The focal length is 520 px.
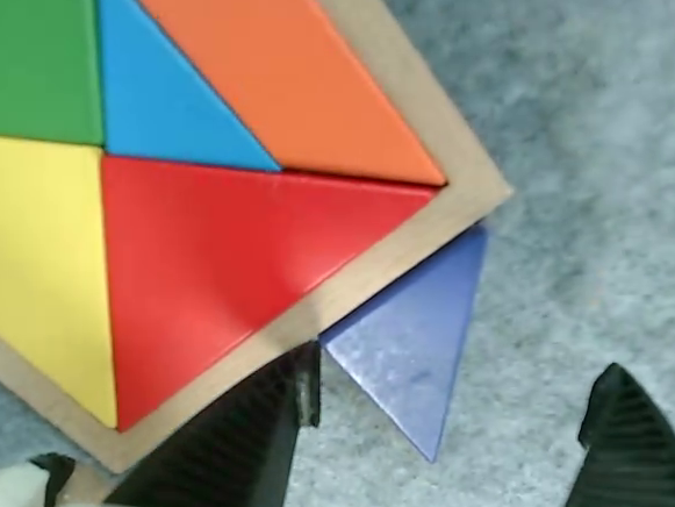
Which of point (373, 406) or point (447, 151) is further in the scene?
point (373, 406)

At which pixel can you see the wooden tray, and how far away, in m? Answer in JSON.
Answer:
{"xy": [459, 221], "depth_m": 0.110}

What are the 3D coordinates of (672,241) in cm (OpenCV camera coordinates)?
(7.9, -0.3, 12.2)

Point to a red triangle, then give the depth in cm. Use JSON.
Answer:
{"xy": [227, 265], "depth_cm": 11.3}

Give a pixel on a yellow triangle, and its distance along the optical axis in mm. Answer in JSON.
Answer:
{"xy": [29, 272], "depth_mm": 114}

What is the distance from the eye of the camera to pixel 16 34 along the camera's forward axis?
98 millimetres

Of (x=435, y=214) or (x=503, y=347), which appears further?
(x=503, y=347)

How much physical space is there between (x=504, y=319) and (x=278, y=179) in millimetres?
66

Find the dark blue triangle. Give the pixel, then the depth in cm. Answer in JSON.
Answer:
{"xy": [418, 329], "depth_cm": 12.0}

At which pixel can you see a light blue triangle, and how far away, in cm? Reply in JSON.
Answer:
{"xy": [162, 104], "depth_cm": 10.2}

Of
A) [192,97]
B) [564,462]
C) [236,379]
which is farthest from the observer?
[564,462]

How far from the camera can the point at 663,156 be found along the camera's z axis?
0.115 meters

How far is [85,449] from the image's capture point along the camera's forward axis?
131mm

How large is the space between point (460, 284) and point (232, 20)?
0.232ft

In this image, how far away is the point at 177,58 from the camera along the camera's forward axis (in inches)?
3.89

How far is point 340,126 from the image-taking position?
0.103m

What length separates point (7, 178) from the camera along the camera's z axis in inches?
4.20

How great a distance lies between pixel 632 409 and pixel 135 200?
10.3 cm

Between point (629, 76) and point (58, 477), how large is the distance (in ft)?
0.564

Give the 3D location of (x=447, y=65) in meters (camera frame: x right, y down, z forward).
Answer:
(0.023, -0.039, 0.109)

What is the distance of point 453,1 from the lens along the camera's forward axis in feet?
0.343

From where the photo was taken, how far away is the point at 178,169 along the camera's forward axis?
0.347 ft
